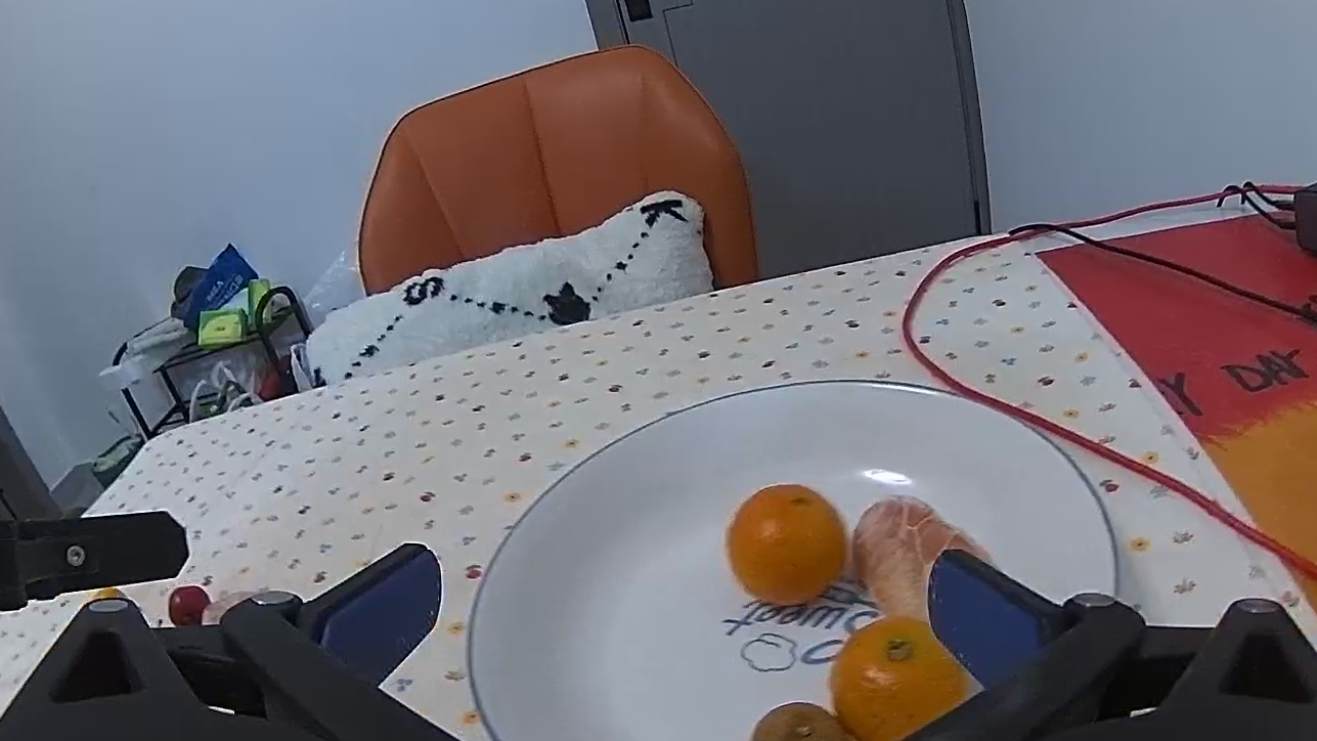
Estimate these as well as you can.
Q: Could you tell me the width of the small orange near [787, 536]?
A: 4.0 cm
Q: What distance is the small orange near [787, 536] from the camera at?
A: 24.2 cm
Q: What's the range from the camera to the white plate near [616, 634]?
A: 26.0 cm
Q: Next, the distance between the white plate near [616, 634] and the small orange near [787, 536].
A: 7.2 cm
